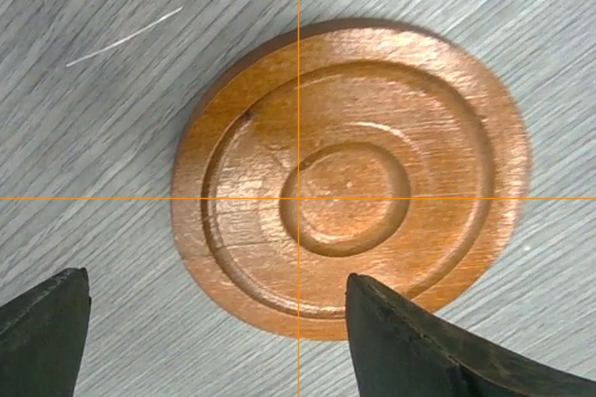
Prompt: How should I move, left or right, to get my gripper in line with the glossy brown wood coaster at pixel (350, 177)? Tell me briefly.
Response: The glossy brown wood coaster at pixel (350, 177)? right.

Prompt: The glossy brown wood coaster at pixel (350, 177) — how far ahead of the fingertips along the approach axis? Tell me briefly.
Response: 3.6 centimetres ahead.

